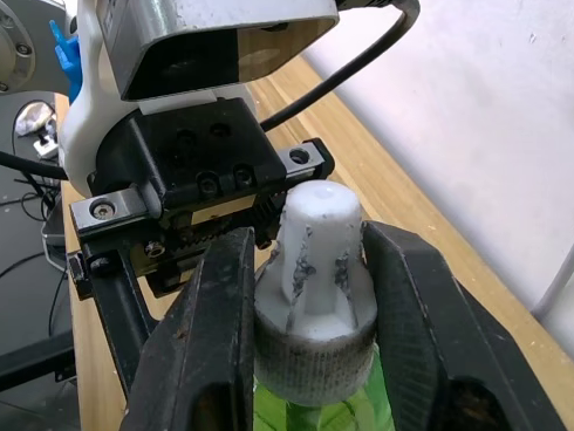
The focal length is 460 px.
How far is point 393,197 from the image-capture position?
15.50 inches

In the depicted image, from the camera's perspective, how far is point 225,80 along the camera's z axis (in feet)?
0.357

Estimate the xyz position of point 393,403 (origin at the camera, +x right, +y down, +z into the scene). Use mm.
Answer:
(18, 33, 81)

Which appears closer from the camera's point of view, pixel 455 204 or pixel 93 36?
pixel 93 36

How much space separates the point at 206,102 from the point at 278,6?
55 millimetres

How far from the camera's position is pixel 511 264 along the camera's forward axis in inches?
13.51

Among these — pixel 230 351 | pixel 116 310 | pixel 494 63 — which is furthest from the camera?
pixel 494 63

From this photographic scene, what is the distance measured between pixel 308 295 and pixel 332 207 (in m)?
0.017

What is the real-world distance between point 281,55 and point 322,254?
0.171ft

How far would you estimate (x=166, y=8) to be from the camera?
0.073m

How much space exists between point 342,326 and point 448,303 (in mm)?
21

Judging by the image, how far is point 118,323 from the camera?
11.6 cm

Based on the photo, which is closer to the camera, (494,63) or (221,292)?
(221,292)

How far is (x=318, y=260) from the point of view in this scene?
8.2cm

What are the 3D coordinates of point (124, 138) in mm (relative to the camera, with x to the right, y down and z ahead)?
(-46, -21, 125)

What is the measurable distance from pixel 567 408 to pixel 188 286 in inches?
11.54

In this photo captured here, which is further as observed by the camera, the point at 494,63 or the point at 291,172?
the point at 494,63

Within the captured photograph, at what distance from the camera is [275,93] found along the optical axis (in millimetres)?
506

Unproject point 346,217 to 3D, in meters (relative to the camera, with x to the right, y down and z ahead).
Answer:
(0.010, 0.000, 0.080)

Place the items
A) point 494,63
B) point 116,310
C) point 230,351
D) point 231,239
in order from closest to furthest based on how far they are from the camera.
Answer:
point 230,351, point 231,239, point 116,310, point 494,63

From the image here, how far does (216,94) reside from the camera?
133mm

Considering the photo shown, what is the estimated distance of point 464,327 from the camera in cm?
6.6
